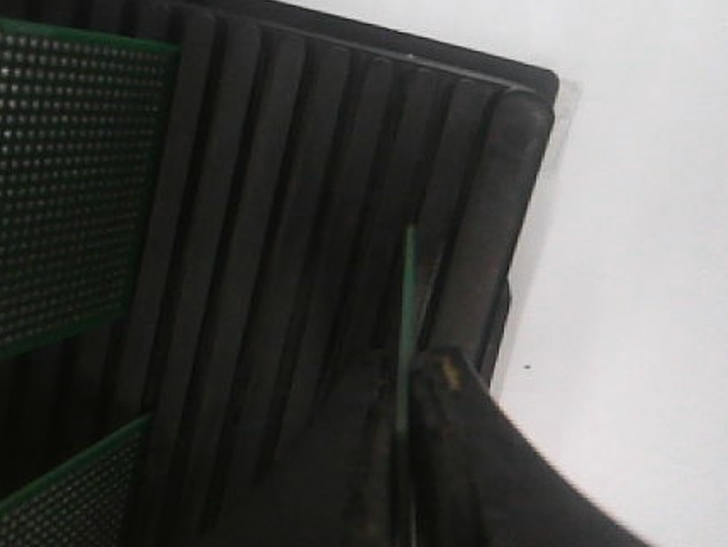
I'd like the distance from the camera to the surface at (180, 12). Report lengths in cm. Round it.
It's about 17 cm away.
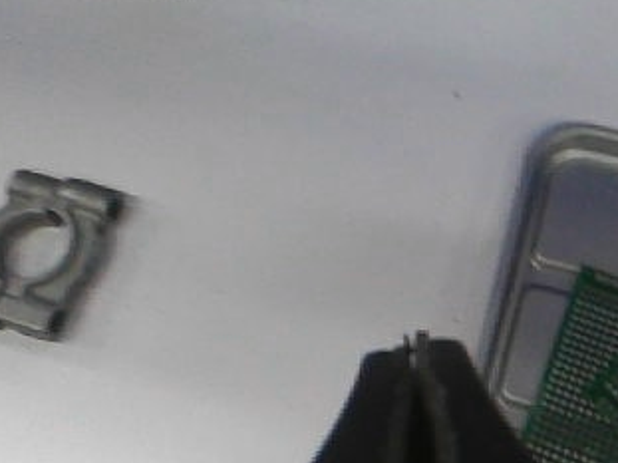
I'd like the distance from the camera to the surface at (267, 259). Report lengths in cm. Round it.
It's about 33 cm away.
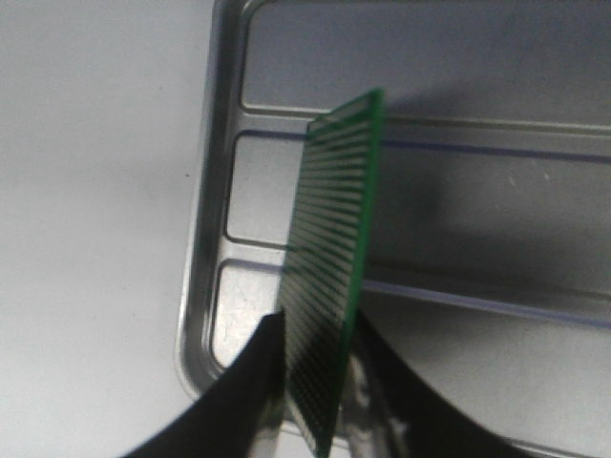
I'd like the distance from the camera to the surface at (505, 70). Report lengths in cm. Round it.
It's about 14 cm away.
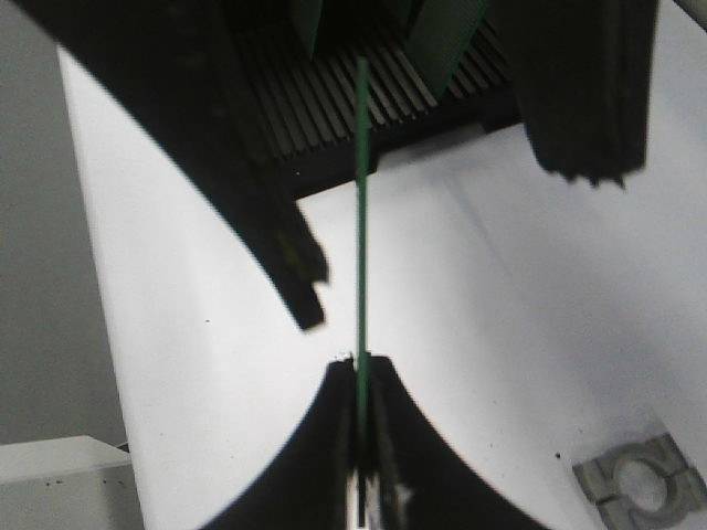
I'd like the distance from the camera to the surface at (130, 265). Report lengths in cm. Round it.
It's about 36 cm away.
